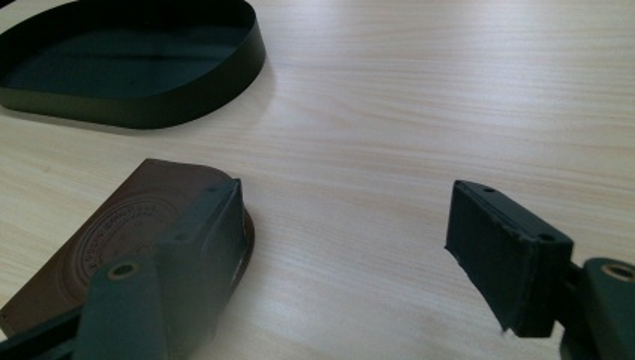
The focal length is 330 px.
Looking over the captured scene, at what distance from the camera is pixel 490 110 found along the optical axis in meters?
0.206

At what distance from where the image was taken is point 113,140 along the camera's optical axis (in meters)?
0.245

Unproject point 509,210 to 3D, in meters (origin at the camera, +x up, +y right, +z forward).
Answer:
(-0.007, 0.046, 0.077)

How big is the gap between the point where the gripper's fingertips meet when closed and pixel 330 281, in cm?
5.9

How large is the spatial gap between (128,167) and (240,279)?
0.126m

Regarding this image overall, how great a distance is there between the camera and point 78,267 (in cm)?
14.7

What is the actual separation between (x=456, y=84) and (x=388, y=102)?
0.160 feet

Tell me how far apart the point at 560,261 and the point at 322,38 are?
0.270 m

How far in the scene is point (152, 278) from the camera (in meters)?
0.062

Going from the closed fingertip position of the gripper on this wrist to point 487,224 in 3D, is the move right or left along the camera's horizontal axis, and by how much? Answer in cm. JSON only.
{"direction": "right", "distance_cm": 3.2}

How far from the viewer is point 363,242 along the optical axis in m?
0.164

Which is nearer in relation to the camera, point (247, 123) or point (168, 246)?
point (168, 246)

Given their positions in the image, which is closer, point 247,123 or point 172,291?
point 172,291

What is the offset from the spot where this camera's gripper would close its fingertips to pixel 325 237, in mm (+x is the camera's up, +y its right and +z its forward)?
(-24, -4, 57)

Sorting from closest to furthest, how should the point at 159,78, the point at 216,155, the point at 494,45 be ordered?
the point at 216,155
the point at 494,45
the point at 159,78

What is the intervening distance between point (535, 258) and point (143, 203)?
16.9cm

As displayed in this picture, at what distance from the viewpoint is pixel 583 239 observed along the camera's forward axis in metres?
0.149

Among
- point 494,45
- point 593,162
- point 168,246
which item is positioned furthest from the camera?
point 494,45

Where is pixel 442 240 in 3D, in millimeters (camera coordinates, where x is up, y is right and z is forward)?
(-30, 61, 159)

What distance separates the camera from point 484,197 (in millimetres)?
84

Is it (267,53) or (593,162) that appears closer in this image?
(593,162)

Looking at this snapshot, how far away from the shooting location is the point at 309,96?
0.793ft

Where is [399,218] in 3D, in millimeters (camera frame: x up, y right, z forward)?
(-20, 43, 170)

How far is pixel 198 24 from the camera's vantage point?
335mm

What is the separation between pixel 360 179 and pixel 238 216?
10.1cm

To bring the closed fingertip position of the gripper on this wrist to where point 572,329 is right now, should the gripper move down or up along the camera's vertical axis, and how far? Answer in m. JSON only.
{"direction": "down", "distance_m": 0.023}
